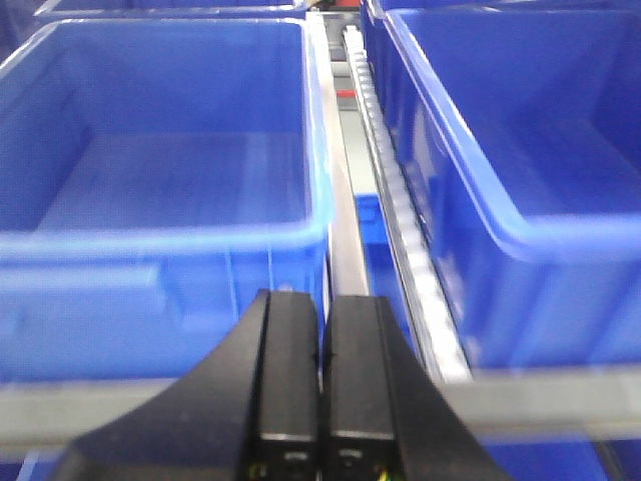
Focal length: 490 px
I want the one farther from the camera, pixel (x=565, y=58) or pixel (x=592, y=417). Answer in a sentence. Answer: The more distant is pixel (x=565, y=58).
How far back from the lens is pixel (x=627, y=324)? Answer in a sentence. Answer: That's 38.1 centimeters.
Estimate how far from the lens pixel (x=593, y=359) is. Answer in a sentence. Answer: The depth is 40.9 centimeters.
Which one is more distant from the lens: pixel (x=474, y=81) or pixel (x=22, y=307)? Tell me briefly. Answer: Looks like pixel (x=474, y=81).
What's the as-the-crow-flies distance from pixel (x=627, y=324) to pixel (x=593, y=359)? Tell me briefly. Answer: Roughly 4.6 centimeters.
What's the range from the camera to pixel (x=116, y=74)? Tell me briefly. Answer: Around 63.9 centimeters.
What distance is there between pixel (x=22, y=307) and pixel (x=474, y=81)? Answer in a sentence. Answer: It's about 63.4 centimeters.
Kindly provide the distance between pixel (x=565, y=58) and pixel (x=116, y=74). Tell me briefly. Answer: Roughly 61.6 centimeters in a straight line.
